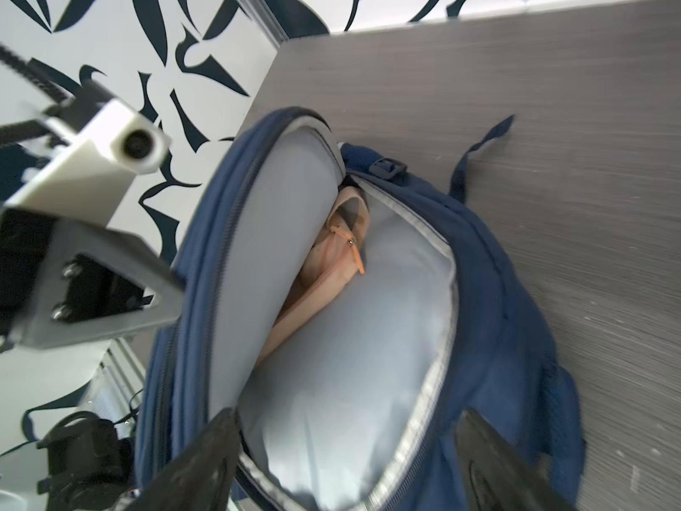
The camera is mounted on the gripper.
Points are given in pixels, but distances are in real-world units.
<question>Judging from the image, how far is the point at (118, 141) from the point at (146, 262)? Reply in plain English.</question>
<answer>0.069 m</answer>
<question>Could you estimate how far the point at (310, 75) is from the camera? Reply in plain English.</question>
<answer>Maybe 0.588 m.</answer>
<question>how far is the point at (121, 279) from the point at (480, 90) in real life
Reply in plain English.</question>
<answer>It's about 0.427 m.</answer>
